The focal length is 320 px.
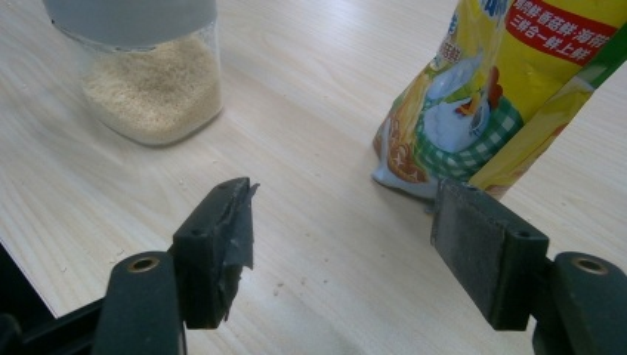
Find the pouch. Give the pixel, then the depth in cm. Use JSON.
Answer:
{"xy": [505, 89], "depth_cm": 11.1}

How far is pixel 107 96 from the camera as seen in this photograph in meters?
0.186

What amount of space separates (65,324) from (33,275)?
0.412ft

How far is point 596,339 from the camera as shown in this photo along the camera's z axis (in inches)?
1.86

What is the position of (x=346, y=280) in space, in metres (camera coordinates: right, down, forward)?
(0.017, 0.053, 0.165)

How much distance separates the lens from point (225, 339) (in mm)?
139

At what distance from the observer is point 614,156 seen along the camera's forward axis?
0.890 ft

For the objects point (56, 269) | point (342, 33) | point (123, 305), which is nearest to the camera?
point (123, 305)

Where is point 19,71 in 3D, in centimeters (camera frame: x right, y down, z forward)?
(-21.8, -7.9, 23.8)

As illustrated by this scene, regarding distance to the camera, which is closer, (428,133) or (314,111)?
(428,133)

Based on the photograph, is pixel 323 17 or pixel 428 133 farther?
pixel 323 17

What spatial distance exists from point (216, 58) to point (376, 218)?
14.1 cm

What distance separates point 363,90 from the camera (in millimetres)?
283

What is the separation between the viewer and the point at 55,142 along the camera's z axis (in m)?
0.198

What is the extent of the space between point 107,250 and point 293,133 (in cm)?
13.4

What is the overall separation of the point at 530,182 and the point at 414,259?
0.124m

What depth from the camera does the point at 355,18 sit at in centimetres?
38.4

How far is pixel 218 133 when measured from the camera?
0.730 ft
